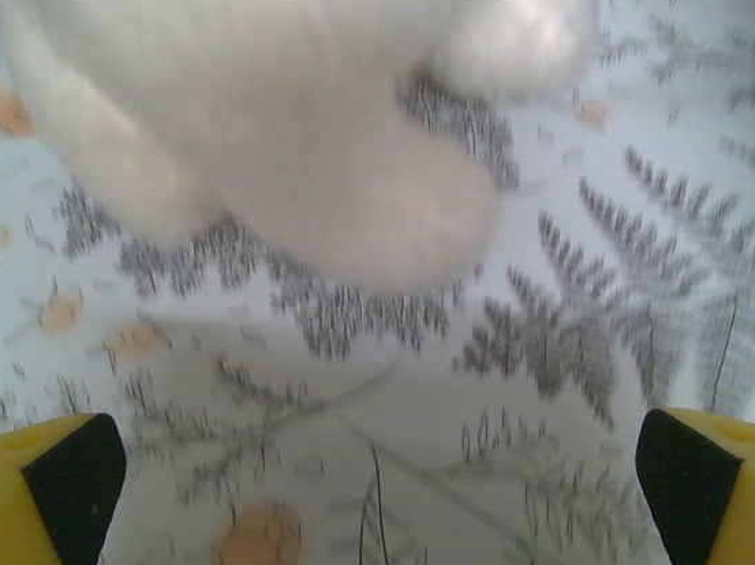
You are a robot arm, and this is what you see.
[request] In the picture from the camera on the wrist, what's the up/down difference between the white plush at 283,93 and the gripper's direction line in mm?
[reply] 54 millimeters up
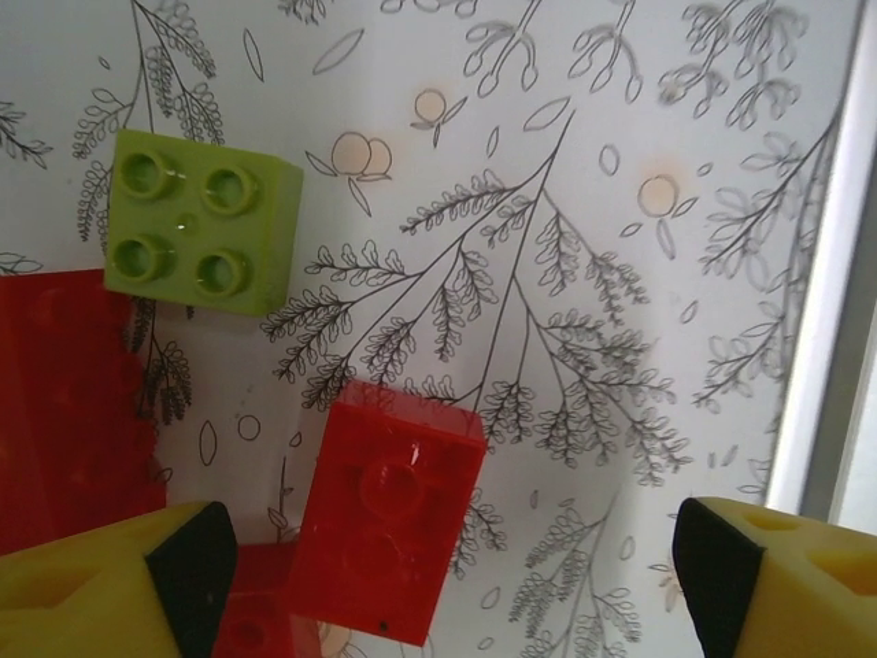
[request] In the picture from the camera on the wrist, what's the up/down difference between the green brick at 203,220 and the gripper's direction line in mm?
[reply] 46 millimeters up
